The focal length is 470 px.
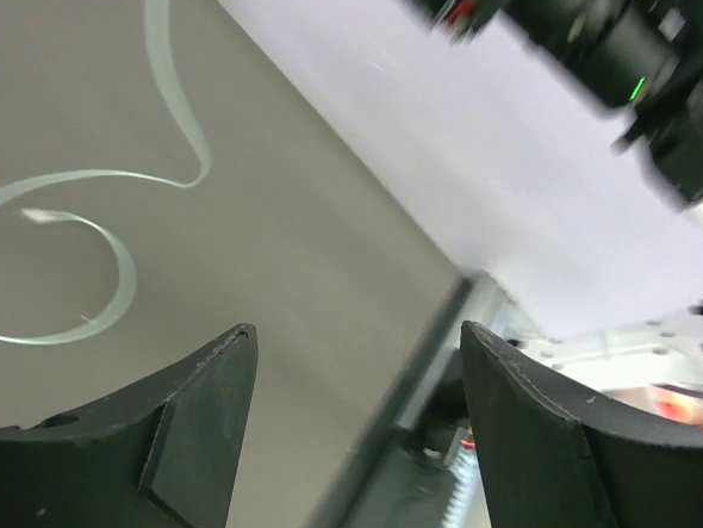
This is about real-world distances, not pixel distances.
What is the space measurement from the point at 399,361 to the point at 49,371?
42.0 centimetres

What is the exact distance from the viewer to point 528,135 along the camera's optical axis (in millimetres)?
721

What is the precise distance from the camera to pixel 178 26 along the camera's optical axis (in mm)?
719

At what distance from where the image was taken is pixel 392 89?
79.4cm

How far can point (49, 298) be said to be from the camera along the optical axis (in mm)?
441

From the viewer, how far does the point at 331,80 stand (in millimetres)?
840

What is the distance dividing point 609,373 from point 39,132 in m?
0.675

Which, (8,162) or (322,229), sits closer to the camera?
(8,162)

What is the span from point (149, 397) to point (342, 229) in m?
0.632

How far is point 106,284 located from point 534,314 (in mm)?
728

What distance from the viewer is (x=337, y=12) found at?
0.771m

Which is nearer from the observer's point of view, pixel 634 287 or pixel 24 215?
pixel 24 215

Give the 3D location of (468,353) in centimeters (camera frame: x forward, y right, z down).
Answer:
(13.6, 3.5, 2.6)

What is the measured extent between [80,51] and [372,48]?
1.405 ft

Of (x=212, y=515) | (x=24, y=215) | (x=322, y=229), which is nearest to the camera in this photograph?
(x=212, y=515)

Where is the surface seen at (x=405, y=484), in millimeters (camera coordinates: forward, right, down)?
(560, 66, 269)

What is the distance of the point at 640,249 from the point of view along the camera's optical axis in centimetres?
72.5

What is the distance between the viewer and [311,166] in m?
0.741

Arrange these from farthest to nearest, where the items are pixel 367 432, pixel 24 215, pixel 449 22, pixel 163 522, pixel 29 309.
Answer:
pixel 367 432
pixel 24 215
pixel 29 309
pixel 449 22
pixel 163 522

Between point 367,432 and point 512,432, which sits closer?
point 512,432

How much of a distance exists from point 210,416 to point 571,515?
2.92 inches

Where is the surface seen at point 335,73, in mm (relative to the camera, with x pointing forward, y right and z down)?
(830, -28, -338)

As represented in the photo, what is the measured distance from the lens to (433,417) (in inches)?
24.59
